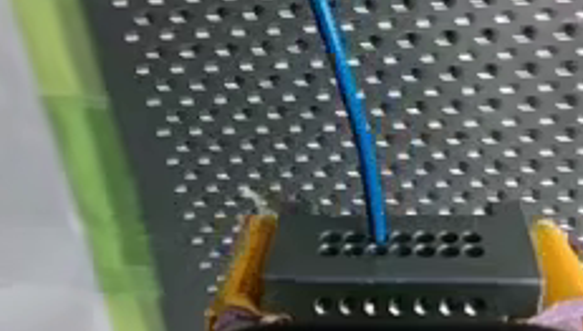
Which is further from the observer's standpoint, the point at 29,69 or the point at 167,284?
the point at 167,284

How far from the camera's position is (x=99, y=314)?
0.560 meters

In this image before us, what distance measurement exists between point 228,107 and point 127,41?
64mm

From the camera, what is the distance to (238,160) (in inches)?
18.12

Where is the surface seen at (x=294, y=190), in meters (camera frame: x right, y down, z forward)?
(0.002, 0.015, 0.460)

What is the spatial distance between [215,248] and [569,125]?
23.6 cm

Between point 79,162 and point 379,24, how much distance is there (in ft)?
0.692

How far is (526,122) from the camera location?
399mm

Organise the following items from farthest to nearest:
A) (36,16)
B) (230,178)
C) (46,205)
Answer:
(46,205)
(230,178)
(36,16)

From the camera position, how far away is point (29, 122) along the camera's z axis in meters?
0.480

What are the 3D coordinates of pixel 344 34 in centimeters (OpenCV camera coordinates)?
(2.8, -6.9, 39.6)

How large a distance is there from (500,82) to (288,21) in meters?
0.116

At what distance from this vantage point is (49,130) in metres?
0.478

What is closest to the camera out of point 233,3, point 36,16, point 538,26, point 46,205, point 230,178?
point 538,26

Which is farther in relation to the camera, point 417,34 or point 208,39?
point 208,39

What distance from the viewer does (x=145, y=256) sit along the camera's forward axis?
51.8 cm

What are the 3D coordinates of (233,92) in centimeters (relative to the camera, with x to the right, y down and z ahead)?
(-3.2, -4.1, 43.1)

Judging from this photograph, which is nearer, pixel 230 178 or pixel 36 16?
pixel 36 16

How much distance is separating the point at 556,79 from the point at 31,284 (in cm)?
38.6

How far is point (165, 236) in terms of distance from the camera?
504 millimetres

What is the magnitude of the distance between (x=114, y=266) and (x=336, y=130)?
193mm

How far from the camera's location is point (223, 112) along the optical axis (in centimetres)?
44.0

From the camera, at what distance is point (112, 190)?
0.493 metres
